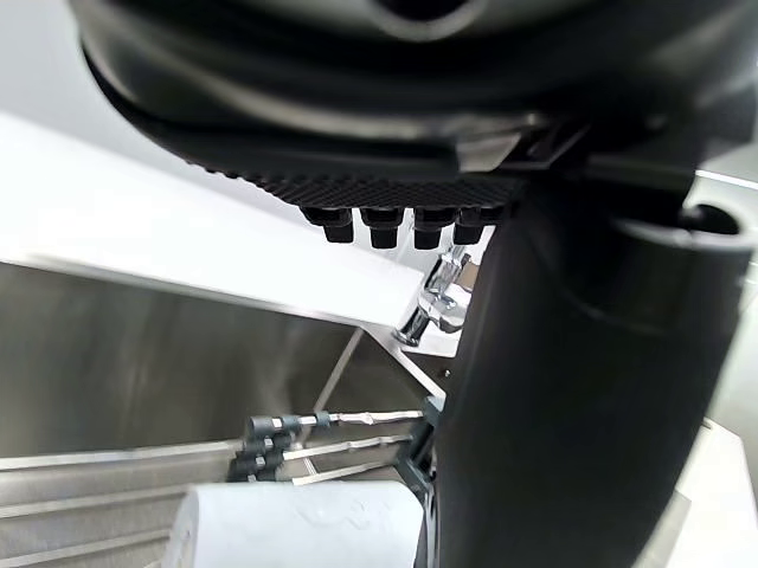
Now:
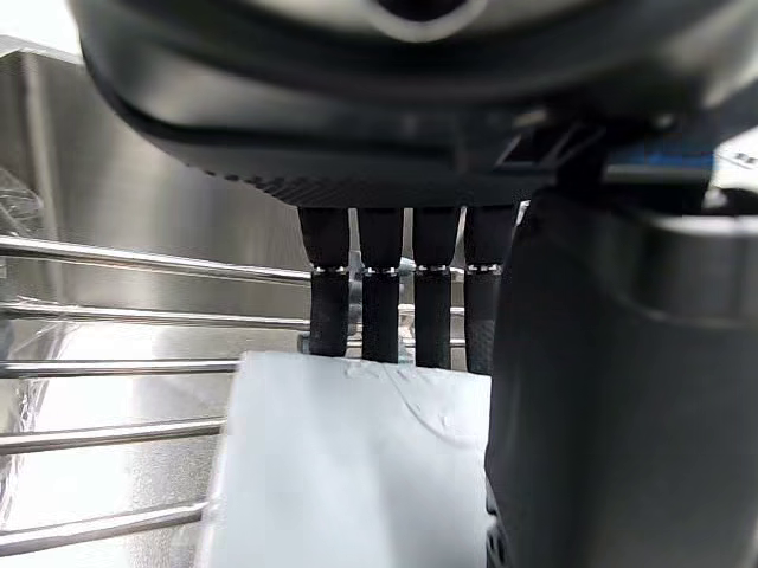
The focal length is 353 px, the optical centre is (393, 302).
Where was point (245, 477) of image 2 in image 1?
out of view
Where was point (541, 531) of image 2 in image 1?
on the gripper
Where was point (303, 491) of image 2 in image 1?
out of view
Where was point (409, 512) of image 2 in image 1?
out of view
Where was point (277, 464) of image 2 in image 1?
out of view
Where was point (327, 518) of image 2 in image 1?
out of view
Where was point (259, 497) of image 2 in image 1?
out of view
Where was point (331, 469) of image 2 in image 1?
out of view
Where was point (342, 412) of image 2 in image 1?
out of view
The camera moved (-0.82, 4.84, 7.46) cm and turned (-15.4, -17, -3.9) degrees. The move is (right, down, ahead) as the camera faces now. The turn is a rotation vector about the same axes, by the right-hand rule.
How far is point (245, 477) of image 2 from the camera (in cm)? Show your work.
Same point in image 1: out of view, so can't triangulate
Depth ≈ 8.8 cm
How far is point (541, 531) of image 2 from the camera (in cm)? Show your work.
Same point in image 1: it moves with the camera, so can't triangulate
Depth ≈ 5.5 cm
